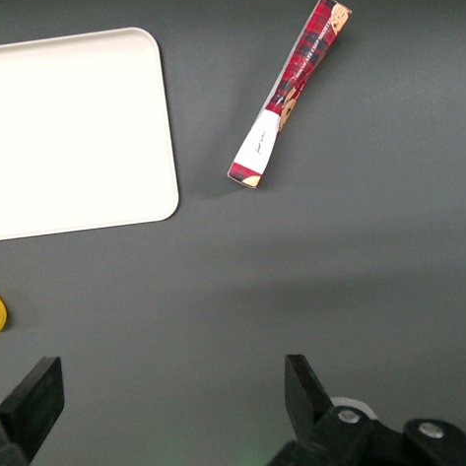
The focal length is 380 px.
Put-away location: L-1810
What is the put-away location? The put-away location is L-1810.
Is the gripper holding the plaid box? No, the gripper isn't holding the plaid box.
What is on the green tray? The tray is white, not green, and the part in view is empty.
Are the gripper fingertips closer than 89 cm to the red cookie box at (291, 89)? Yes
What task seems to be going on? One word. Pick-and-place
